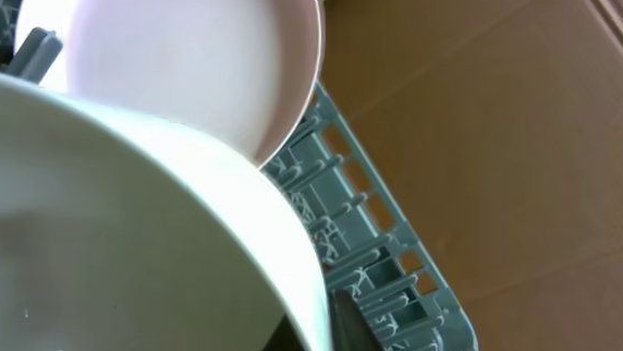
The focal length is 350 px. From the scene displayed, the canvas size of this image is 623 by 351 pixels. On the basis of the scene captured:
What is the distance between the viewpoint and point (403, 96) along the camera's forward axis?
613mm

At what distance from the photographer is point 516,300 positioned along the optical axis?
0.564 metres

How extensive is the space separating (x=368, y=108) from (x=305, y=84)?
1.526 ft

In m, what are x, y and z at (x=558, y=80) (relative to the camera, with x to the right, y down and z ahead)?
(0.366, -0.142, 0.509)

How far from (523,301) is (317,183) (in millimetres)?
406

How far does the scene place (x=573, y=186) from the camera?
0.512 metres

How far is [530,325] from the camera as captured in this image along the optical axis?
55.8 cm

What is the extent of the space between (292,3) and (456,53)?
0.460 meters

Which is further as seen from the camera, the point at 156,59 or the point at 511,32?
the point at 511,32

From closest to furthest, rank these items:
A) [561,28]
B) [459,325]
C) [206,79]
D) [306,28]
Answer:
[306,28] → [206,79] → [459,325] → [561,28]

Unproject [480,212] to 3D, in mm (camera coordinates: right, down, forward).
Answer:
(282, 61, 577)

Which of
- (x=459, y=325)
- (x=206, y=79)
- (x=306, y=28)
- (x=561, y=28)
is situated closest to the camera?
(x=306, y=28)

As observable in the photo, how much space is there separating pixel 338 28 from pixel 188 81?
1.564 ft

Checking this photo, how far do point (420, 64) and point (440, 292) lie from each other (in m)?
0.372

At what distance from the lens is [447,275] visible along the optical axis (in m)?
0.611

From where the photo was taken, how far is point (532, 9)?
1.696 feet

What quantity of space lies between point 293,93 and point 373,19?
482mm

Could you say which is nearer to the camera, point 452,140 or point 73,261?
point 73,261

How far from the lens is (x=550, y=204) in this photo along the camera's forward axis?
1.735ft

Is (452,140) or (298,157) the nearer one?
(298,157)

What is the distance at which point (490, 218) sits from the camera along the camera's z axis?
571 millimetres

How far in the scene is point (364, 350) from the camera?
6.1 cm

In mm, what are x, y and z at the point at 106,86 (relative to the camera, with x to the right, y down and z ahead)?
(-127, -55, 222)
